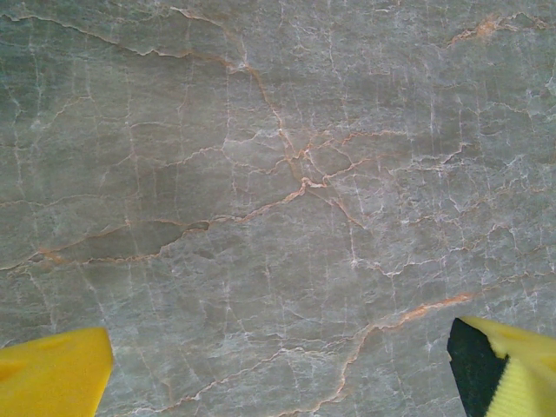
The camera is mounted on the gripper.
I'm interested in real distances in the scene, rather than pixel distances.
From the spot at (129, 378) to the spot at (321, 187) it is 0.13 meters.
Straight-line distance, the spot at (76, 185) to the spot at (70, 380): 0.10 meters.
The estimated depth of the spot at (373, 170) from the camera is 0.19 meters.
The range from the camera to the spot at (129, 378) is 0.16 meters.
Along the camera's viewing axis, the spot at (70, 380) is 0.08 meters out.
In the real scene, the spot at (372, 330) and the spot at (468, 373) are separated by 0.12 meters, point to point.
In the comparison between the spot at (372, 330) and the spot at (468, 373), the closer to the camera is the spot at (468, 373).
